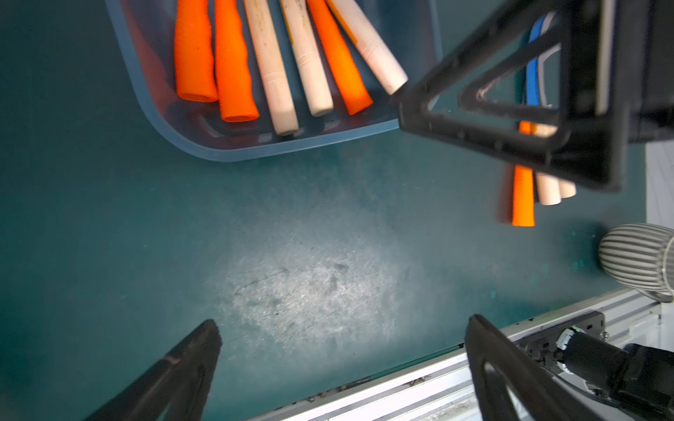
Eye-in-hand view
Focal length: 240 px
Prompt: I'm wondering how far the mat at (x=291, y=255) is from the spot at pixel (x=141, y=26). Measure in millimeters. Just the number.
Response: 219

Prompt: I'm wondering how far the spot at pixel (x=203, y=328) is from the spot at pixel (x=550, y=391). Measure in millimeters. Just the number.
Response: 108

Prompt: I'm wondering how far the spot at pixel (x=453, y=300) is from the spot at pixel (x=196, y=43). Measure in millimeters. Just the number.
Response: 404

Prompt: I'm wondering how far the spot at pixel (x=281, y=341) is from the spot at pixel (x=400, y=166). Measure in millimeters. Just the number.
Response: 237

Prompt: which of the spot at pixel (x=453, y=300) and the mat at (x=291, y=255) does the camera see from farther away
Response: spot at pixel (x=453, y=300)

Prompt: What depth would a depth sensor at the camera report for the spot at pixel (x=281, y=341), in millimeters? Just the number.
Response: 259

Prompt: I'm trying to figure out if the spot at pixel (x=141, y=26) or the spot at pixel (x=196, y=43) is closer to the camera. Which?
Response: spot at pixel (x=141, y=26)

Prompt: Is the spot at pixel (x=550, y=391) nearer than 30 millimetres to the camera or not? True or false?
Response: false

